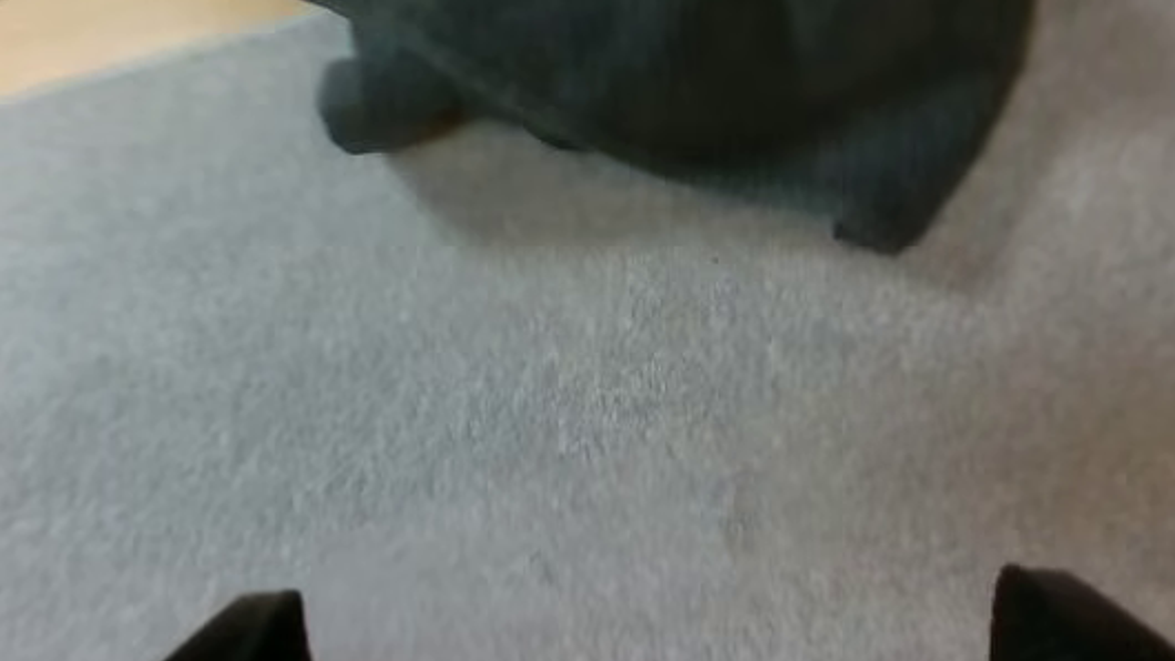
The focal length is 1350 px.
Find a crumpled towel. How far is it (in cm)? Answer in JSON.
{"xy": [714, 7], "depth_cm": 44.3}
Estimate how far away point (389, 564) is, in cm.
45.3
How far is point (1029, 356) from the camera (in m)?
0.425
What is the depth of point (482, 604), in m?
0.438
